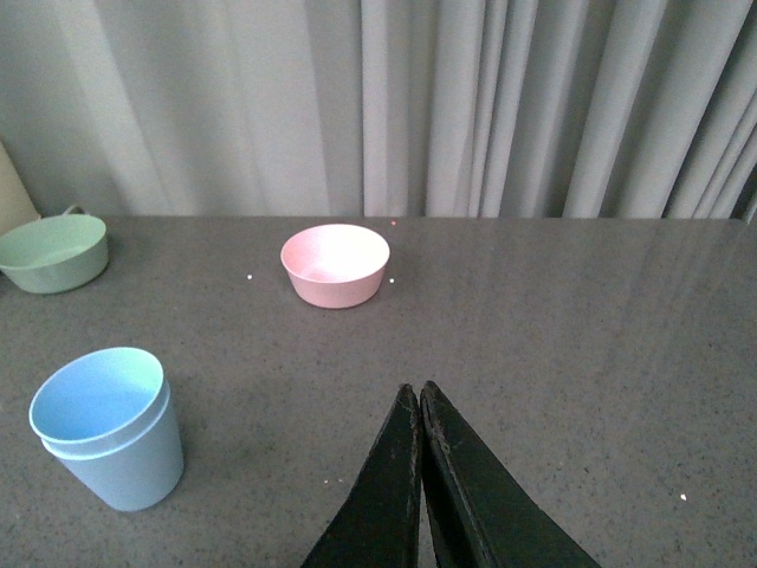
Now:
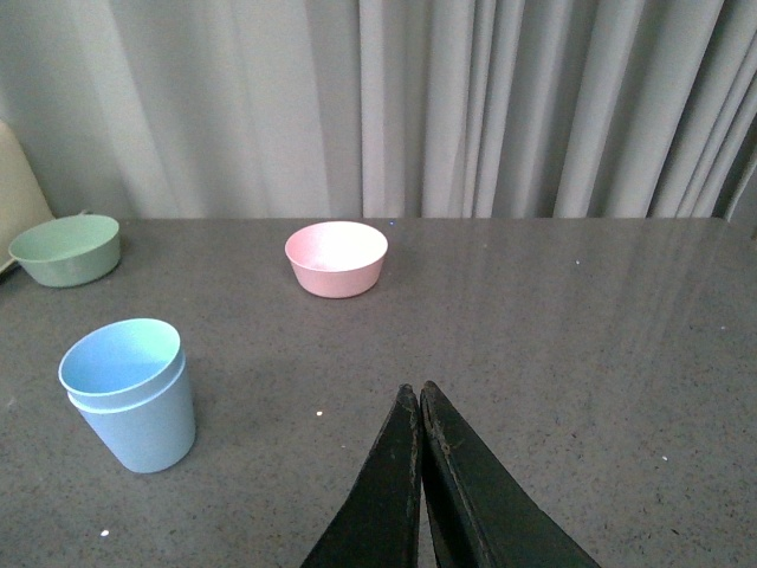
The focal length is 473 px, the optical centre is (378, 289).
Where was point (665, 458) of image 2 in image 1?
[683, 497]
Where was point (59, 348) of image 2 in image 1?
[42, 363]
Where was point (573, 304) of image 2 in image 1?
[584, 317]
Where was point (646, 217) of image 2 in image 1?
[661, 217]
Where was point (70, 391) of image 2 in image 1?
[43, 438]
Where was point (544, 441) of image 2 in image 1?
[555, 477]
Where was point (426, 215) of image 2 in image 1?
[430, 214]
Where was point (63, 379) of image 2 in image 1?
[34, 424]
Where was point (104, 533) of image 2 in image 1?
out of view
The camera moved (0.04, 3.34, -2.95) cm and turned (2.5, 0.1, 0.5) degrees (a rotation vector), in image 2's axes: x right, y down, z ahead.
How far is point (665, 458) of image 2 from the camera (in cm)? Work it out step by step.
Same point in image 1: (683, 497)
Lens distortion: small
Without the rotation = (683, 497) rotated by (-2.5, -0.1, -0.5) degrees = (690, 519)
Parallax in y = 519 - 458 = 61 px
Pixels from centre = 519 - 289 = 230 px
Depth = (focal length × move down - pixels from centre × move ahead) / parallax = (473 × 3.34 - 230 × (-2.95)) / 61 = (1579.82 - (-678.5)) / 61 = 2258.32 / 61 = 37.0 cm
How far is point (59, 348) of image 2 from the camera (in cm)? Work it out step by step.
Same point in image 1: (42, 363)
Lens distortion: small
Without the rotation = (42, 363) rotated by (-2.5, -0.1, -0.5) degrees = (39, 387)
Parallax in y = 387 - 348 = 39 px
Pixels from centre = 387 - 289 = 98 px
Depth = (focal length × move down - pixels from centre × move ahead) / parallax = (473 × 3.34 - 98 × (-2.95)) / 39 = (1579.82 - (-289.1)) / 39 = 1868.92 / 39 = 47.9 cm
